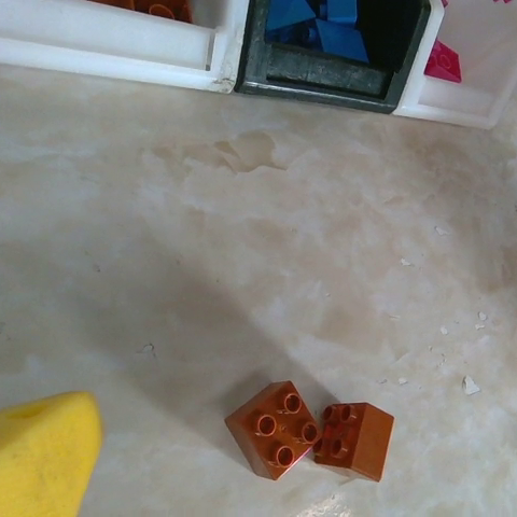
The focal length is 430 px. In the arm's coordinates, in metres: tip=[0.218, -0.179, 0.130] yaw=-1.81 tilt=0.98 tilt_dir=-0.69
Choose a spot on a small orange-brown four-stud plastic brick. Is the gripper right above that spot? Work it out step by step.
Small orange-brown four-stud plastic brick: at (357, 431)
Going straight down, the gripper lands at: (165, 424)
Gap right in the picture ≈ 0.081 m
Gap up in the picture ≈ -0.002 m
Picture right, in the arm's axes = (cos(yaw), sin(yaw)) = (cos(-1.81), sin(-1.81)) = (-0.237, -0.972)
Picture up, in the arm's axes = (-sin(yaw), cos(yaw)) = (0.972, -0.237)
Move = gap right * picture right + gap up * picture up = 0.081 * (-0.237, -0.972) + (-0.002) * (0.972, -0.237) = (-0.021, -0.078) m
New position = tip + move = (0.218, -0.179) + (-0.021, -0.078) = (0.197, -0.257) m
Distance to move = sqrt((-0.021)^2 + (-0.078)^2) = 0.081 m
Lined up (within 0.02 m)? 0.081 >= 0.02, so no
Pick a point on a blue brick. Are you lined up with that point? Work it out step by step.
Blue brick: at (340, 40)
Going straight down, the gripper lands at: (165, 424)
Gap right in the picture ≈ 0.070 m
Gap up in the picture ≈ 0.233 m
Picture right, in the arm's axes = (cos(yaw), sin(yaw)) = (cos(-1.81), sin(-1.81)) = (-0.237, -0.972)
Picture up, in the arm's axes = (-sin(yaw), cos(yaw)) = (0.972, -0.237)
Move = gap right * picture right + gap up * picture up = 0.070 * (-0.237, -0.972) + 0.233 * (0.972, -0.237) = (0.210, -0.123) m
New position = tip + move = (0.218, -0.179) + (0.210, -0.123) = (0.428, -0.302) m
Distance to move = sqrt(0.210^2 + (-0.123)^2) = 0.243 m
Lined up (within 0.02 m)? 0.243 >= 0.02, so no
